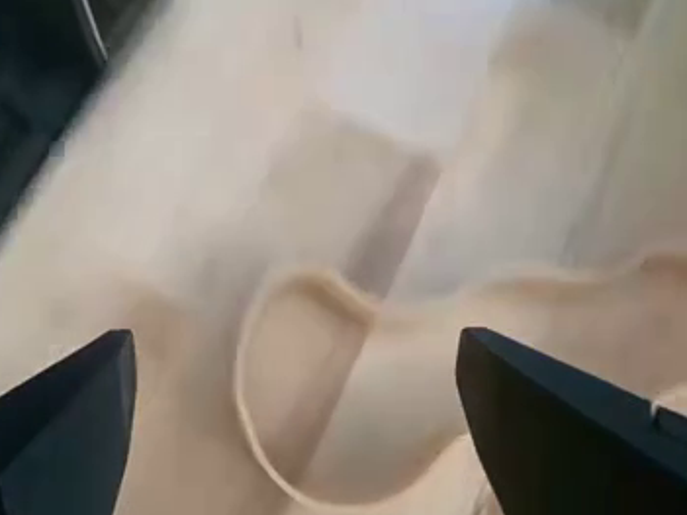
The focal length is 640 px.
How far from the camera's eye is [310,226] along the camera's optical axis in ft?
0.554

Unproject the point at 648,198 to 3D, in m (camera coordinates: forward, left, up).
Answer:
(0.194, -0.086, 0.017)

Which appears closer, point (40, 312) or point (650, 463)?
point (650, 463)

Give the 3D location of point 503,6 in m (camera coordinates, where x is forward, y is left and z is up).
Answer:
(0.201, -0.048, 0.077)

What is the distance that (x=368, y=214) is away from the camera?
17.4 centimetres

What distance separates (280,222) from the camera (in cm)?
16.7

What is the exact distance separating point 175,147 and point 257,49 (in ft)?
0.127

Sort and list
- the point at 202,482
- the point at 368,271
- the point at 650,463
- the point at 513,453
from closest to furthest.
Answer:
the point at 650,463
the point at 513,453
the point at 202,482
the point at 368,271

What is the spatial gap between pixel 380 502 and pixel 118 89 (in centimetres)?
12.6

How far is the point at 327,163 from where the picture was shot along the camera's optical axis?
17.5cm

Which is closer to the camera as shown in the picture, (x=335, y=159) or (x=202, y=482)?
(x=202, y=482)

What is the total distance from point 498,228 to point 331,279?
1.95 inches

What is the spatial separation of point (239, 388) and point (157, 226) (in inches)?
1.83

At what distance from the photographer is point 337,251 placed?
16.9 cm

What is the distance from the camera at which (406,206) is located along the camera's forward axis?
6.95 inches

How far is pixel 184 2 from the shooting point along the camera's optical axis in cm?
17.8

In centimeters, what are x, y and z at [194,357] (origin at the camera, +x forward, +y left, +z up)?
(15.3, 3.7, -2.5)

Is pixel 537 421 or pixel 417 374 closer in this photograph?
pixel 537 421

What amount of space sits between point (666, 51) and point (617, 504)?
0.177m

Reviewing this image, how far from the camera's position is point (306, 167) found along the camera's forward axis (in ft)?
0.567

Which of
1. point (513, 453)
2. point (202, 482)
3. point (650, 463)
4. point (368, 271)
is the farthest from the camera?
point (368, 271)

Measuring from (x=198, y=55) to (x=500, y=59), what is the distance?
8.9 cm

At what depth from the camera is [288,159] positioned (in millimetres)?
172
